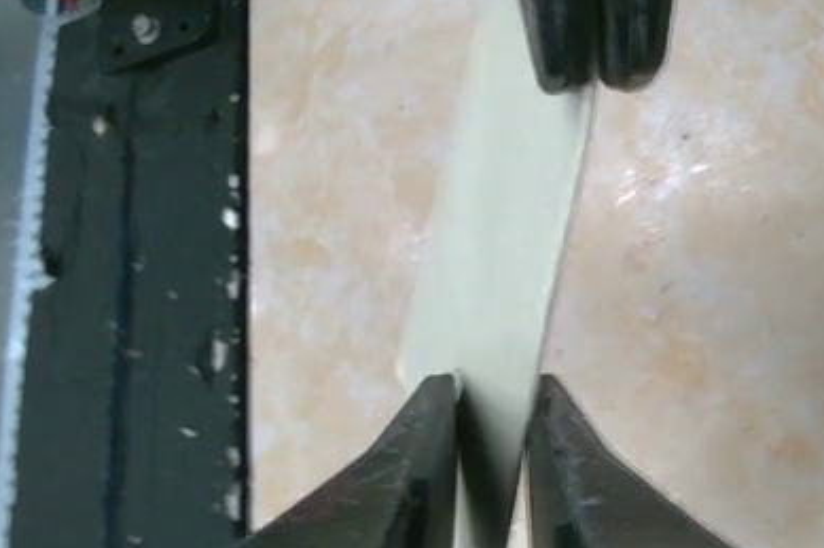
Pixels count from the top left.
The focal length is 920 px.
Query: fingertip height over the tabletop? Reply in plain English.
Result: I'd estimate 0.175 m.
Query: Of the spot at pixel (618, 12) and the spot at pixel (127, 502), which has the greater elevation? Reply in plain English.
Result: It's the spot at pixel (618, 12).
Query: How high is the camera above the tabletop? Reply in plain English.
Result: The camera is at 0.312 m.
